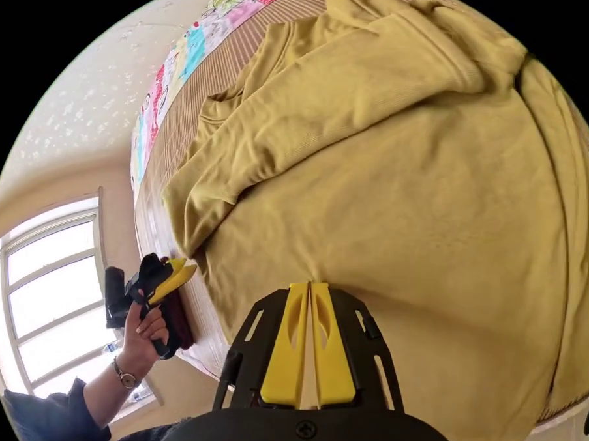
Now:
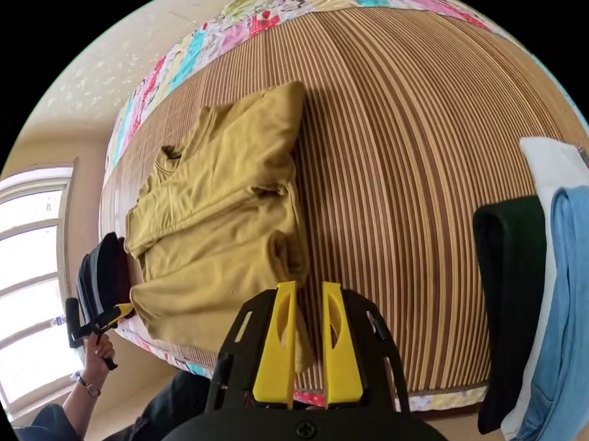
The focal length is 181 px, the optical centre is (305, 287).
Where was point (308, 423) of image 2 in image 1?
on the gripper
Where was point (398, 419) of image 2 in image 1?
on the gripper
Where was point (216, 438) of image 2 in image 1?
on the gripper
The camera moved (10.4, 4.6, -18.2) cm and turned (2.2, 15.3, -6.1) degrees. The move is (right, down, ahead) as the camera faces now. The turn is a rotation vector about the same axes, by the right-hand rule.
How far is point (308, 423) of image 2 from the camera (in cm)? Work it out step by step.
Match in image 1: it moves with the camera, so can't triangulate
Depth ≈ 4.5 cm
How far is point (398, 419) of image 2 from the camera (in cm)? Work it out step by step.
Match in image 1: it moves with the camera, so can't triangulate
Depth ≈ 4.4 cm
